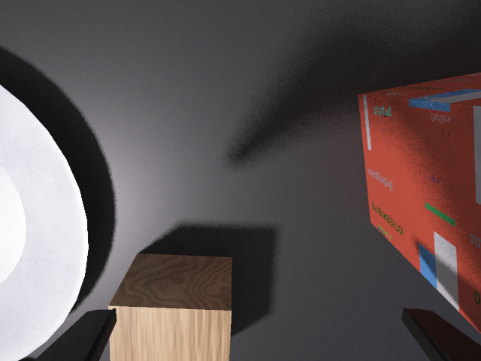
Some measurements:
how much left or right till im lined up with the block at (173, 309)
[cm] 3.0 cm left.
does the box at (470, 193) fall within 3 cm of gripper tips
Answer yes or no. No.
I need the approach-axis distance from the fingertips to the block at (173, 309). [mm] Approx. 32 mm.
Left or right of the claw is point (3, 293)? Left.
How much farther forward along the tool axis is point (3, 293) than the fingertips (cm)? Approx. 7.4 cm.
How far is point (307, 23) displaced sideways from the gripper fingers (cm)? 2.6 cm right.
